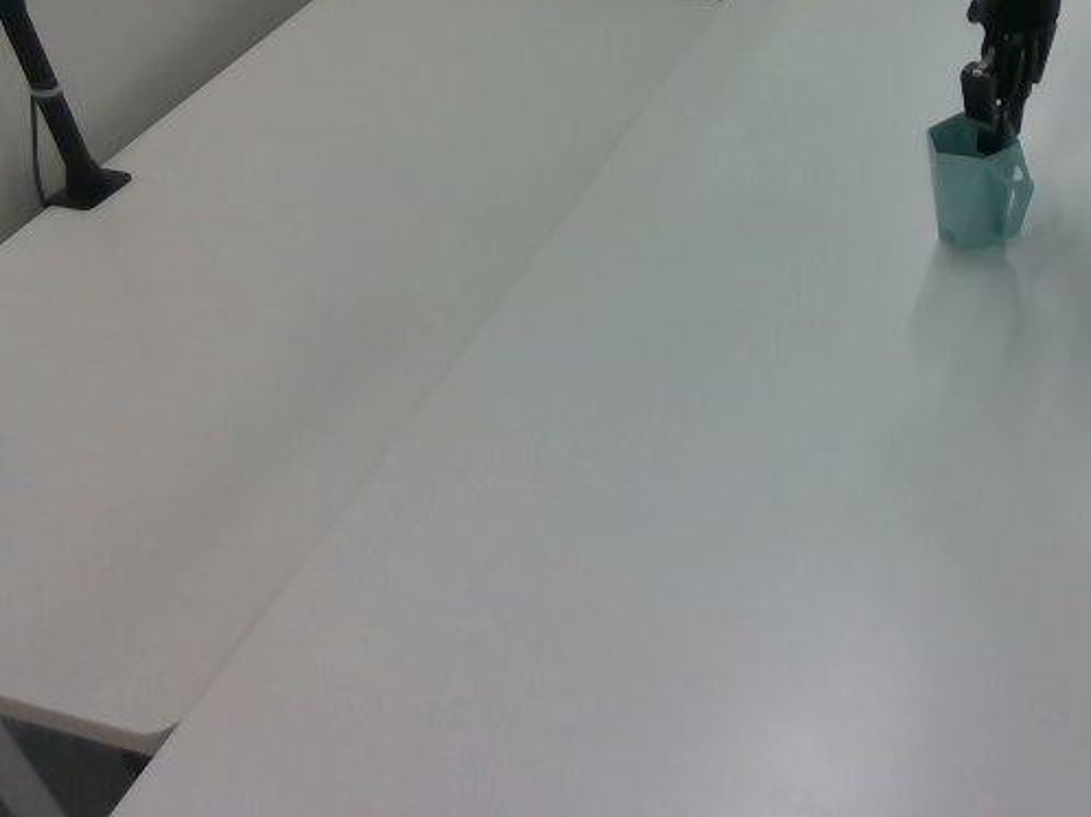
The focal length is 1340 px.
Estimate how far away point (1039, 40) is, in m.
1.181
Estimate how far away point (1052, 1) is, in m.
1.128
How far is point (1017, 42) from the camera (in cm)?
116.3
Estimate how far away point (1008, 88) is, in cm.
117.6
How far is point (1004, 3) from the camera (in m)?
1.126
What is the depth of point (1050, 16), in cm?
113.6
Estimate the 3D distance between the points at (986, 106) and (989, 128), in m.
0.041
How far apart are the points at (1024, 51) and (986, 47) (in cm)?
3.4
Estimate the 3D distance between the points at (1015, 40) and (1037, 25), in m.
0.029
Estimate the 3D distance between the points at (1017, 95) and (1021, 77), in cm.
1.6
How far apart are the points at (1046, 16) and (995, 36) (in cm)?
4.4
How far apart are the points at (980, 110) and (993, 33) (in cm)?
7.0
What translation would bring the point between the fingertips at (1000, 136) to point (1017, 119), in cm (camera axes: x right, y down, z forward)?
1.7, -1.7, 0.2
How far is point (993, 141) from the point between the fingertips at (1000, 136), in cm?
3.1
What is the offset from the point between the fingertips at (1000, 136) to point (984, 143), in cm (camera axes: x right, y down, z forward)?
-2.0, 0.9, -2.5
